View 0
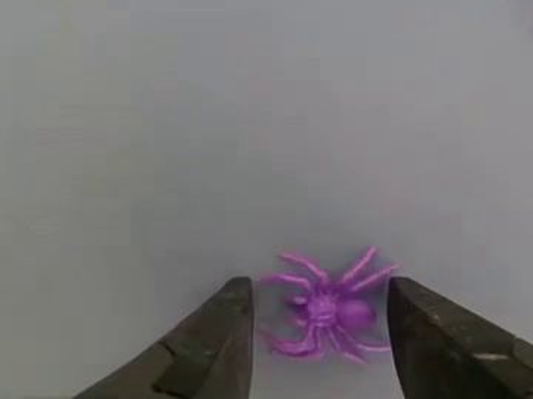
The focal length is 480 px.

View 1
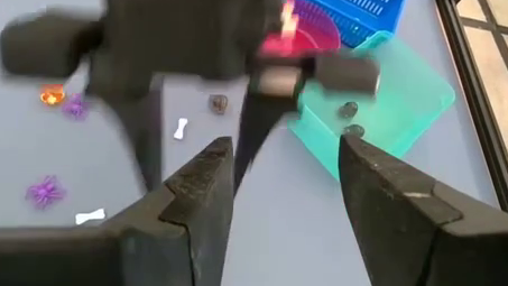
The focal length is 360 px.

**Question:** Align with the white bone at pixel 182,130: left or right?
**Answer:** left

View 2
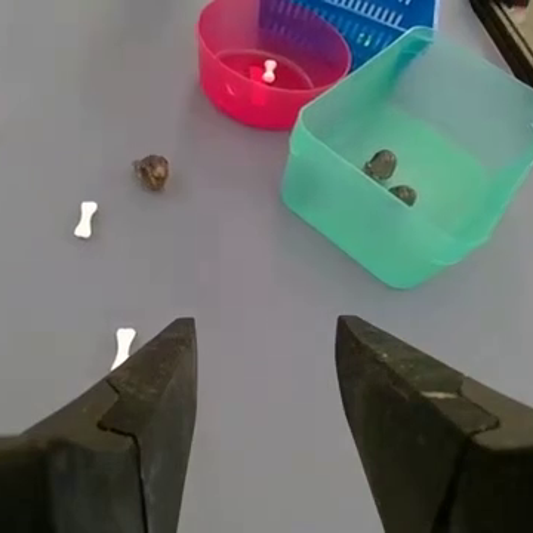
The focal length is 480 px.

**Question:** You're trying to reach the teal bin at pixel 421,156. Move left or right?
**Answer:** right

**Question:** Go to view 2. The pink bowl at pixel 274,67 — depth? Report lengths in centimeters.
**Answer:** 40 centimetres

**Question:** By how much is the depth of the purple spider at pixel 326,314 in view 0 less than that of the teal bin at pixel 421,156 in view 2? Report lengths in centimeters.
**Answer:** 27 centimetres

